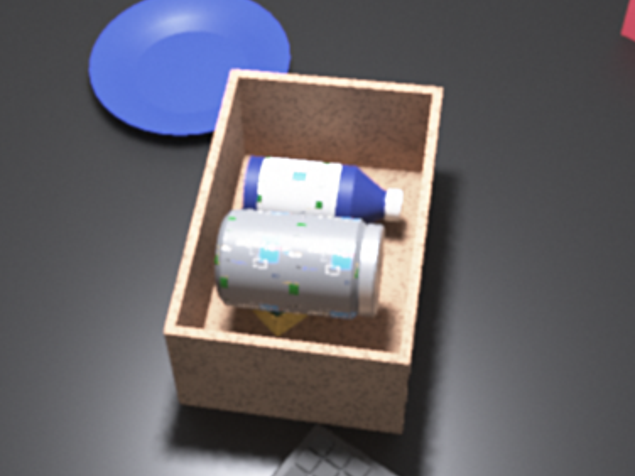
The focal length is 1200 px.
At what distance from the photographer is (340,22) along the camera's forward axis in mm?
1361

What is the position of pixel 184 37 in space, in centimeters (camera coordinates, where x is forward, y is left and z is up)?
(134.6, 14.9, 22.4)

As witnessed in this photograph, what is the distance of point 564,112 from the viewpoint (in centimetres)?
127.6

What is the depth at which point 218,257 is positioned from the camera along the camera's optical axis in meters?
1.03

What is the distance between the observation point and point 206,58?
1.33 meters

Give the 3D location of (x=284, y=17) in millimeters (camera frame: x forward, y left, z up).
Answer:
(1368, 38, 249)

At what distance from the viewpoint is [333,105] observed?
1164 mm

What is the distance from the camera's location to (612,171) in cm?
122.9

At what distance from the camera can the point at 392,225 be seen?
1.19 meters

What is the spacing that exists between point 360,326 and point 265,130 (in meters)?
0.23

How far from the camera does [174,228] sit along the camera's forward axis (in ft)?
3.91

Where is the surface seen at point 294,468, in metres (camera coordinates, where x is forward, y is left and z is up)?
(1.019, 0.019, -0.195)

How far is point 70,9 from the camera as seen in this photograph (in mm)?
1383
